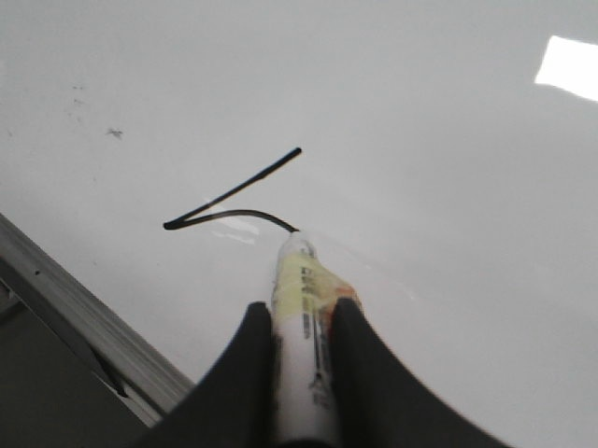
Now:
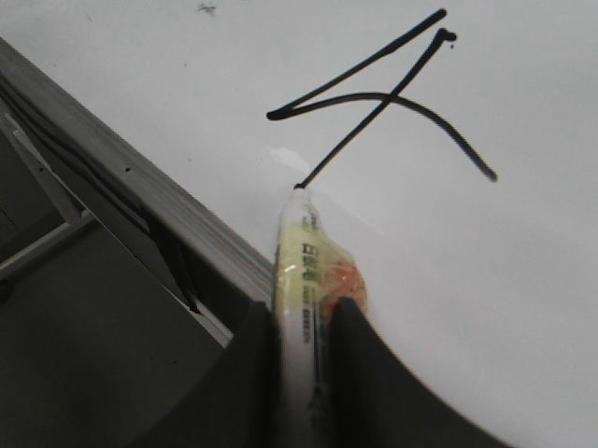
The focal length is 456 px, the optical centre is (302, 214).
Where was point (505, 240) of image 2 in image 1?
hidden
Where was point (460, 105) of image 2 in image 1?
[314, 223]
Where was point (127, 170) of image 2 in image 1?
[37, 273]
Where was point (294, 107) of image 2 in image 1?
[187, 219]
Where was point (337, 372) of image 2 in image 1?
on the gripper
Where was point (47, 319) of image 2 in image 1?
out of view
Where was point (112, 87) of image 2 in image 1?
[28, 196]
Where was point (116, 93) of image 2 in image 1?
[31, 201]
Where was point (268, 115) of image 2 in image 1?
[165, 225]
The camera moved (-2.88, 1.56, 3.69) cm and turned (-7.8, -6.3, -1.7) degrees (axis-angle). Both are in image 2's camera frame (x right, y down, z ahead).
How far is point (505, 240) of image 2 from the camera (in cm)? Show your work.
Match in image 1: hidden, so can't triangulate
Estimated depth ≈ 15.9 cm
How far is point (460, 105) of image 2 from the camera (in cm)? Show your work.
Match in image 1: (314, 223)
Lens distortion: small
Corrected for the turn = (314, 223) rotated by (7.8, 6.3, 1.7) degrees = (365, 162)
Parallax in x = 365 - 460 = -95 px
Pixels from centre = 365 - 302 = 63 px
Depth = (focal length × move right - pixels from centre × move ahead) / parallax = (456 × (-2.88) - 63 × 3.69) / (-95) = (-1313.28 - 232.47) / (-95) = -1545.75 / (-95) = 16.3 cm
